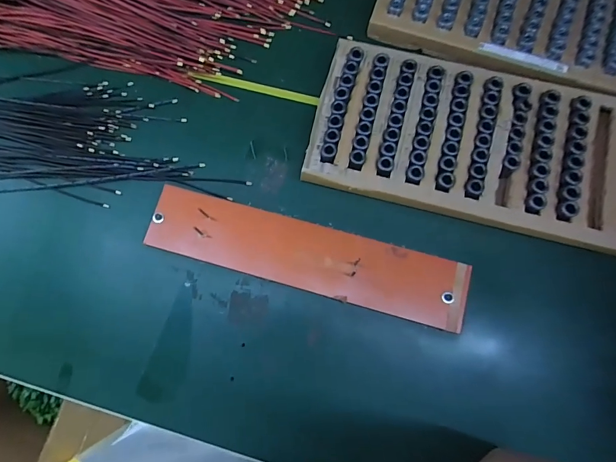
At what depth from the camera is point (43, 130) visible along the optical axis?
414 millimetres

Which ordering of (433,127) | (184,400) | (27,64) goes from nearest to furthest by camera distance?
(184,400) < (433,127) < (27,64)

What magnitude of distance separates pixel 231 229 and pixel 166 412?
0.198 metres

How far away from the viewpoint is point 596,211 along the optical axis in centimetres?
41.6

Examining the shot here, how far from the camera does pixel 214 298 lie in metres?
0.387

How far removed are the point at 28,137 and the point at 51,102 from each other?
0.165 feet

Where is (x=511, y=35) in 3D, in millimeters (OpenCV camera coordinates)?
(236, -229, 443)

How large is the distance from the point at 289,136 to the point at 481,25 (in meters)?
0.258

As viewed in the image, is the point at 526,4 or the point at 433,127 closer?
the point at 433,127

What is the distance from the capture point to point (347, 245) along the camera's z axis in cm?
39.9

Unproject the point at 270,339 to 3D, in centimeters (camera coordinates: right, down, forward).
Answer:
(-4.0, 11.5, 38.3)

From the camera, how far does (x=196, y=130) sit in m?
0.430

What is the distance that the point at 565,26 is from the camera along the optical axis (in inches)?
17.27

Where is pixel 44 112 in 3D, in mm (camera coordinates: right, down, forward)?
(-316, -142, 414)

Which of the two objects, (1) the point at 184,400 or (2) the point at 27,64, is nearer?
(1) the point at 184,400

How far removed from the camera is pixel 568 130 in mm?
419

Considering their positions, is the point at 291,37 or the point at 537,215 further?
the point at 291,37

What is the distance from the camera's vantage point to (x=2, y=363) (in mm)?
362

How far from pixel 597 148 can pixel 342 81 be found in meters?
0.293

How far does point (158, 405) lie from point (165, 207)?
207 millimetres

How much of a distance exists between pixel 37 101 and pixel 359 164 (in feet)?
1.285

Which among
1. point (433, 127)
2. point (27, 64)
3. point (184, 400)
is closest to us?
point (184, 400)

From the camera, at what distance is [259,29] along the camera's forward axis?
46.1 centimetres
